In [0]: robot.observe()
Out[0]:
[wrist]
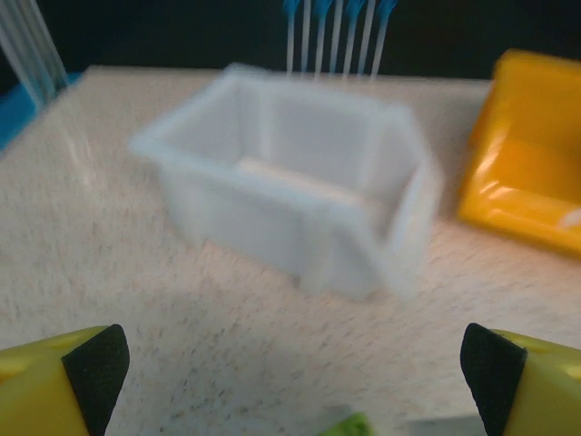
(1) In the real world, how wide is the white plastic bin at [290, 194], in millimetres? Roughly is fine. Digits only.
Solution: 138
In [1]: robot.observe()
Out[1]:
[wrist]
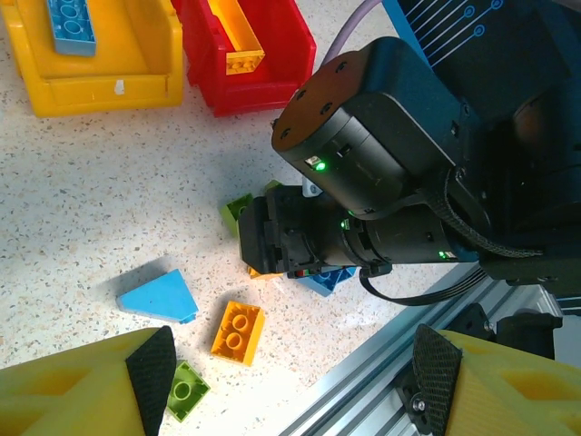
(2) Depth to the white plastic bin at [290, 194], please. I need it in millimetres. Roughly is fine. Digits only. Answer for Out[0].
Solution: 178
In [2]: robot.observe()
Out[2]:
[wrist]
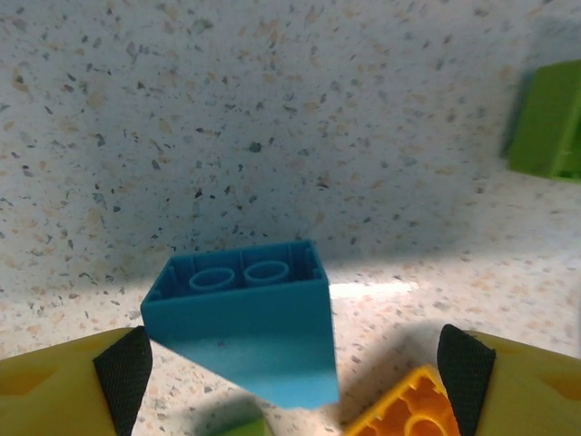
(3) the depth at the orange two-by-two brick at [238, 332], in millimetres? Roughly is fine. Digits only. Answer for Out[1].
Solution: 308
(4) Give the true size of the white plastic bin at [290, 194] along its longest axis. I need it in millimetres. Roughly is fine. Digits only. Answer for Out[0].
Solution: 200
